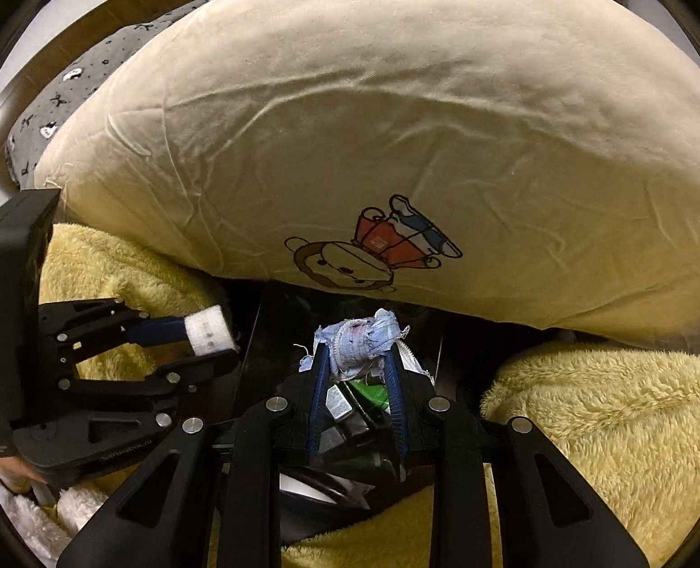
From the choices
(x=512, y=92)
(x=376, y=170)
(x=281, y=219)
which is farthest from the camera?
(x=281, y=219)

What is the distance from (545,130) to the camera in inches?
2.54

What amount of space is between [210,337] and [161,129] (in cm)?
12.8

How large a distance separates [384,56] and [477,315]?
0.641ft

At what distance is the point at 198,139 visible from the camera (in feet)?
0.355

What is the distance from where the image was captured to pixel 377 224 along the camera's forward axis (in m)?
0.139

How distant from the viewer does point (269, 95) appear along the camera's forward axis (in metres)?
0.086

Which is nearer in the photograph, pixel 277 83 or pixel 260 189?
pixel 277 83

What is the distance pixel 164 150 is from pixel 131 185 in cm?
6.4

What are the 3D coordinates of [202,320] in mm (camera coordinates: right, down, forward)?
(-94, 23, 158)

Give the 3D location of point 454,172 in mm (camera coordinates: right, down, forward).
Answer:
(40, -43, 96)

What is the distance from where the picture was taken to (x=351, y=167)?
108 mm

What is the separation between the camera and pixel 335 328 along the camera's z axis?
0.139 meters

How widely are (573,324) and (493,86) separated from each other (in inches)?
7.59

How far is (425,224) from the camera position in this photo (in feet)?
0.420

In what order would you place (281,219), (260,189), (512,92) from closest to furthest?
(512,92)
(260,189)
(281,219)

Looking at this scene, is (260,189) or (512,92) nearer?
(512,92)

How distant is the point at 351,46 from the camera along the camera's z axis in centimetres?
6.6

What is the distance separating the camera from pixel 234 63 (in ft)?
0.255

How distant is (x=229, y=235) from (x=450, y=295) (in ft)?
0.535

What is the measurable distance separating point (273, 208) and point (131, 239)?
0.209 meters

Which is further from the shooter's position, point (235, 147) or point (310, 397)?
point (235, 147)

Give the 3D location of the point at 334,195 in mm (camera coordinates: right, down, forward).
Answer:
(-7, -42, 127)
